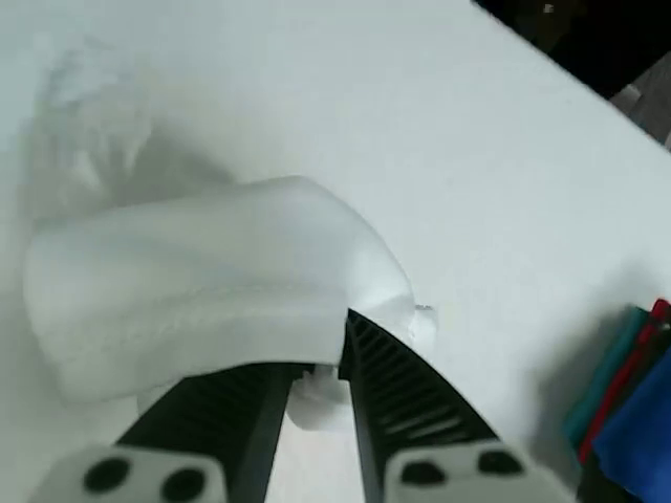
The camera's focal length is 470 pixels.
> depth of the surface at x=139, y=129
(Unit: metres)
Around 0.307m.
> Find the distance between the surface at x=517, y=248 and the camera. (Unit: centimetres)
Around 32.9cm.
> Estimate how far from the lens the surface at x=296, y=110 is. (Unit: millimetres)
Around 326mm.
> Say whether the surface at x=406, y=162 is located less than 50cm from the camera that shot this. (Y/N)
Y.
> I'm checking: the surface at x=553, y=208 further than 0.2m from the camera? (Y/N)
Y.
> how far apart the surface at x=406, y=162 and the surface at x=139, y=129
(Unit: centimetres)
Around 17.8cm.
